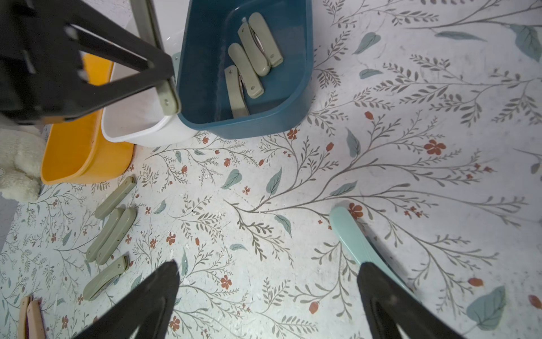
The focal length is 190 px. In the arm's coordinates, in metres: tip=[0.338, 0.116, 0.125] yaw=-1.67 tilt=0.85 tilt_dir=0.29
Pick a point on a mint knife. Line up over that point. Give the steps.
Mint knife: at (352, 234)
Spot straight below the gripper: (313, 252)
Offset right in the picture ≈ 0.039 m
Offset up in the picture ≈ 0.017 m
Picture right, in the arm's axes = (cos(yaw), sin(yaw)) = (cos(-1.67), sin(-1.67)) = (-0.099, -0.995)
Picture up, in the arm's axes = (-sin(yaw), cos(yaw)) = (0.995, -0.099)
Move = offset right × picture right + offset up × picture up = 0.039 × (-0.099, -0.995) + 0.017 × (0.995, -0.099) = (0.013, -0.040) m
Target = tip + move = (0.338, 0.116) + (0.013, -0.040) = (0.351, 0.076) m
Distance to move = √(0.013² + (-0.040)²) = 0.042 m
Lined up before moving (within 0.02 m)? 0.042 ≥ 0.02, so no
